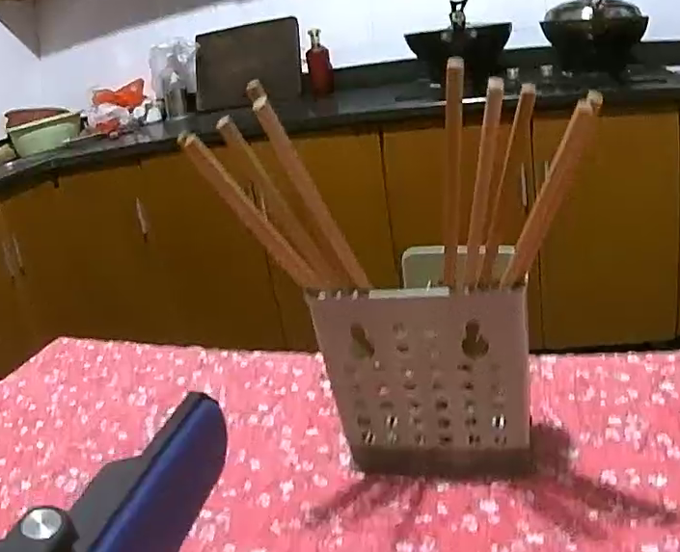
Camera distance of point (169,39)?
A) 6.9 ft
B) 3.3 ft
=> A
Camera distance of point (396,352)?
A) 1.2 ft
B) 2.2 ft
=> A
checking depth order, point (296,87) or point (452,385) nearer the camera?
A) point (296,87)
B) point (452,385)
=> B
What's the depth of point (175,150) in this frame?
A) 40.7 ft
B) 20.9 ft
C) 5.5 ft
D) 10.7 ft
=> C
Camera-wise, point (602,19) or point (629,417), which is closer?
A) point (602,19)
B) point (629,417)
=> B
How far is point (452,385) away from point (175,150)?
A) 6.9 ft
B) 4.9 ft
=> B
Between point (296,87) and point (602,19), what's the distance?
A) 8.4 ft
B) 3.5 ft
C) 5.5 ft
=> B
